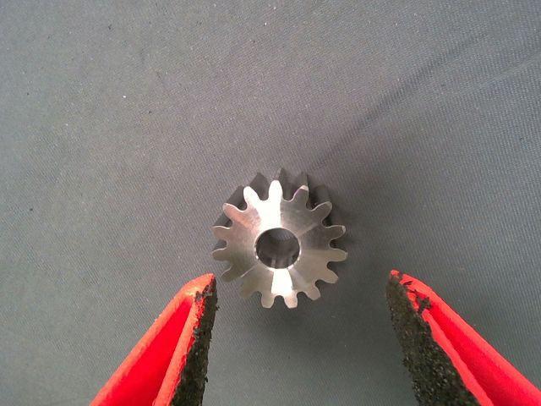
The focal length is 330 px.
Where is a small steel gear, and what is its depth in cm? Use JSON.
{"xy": [286, 258], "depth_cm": 13.2}
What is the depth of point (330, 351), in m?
0.16
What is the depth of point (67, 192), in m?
0.15
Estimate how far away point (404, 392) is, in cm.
16.4
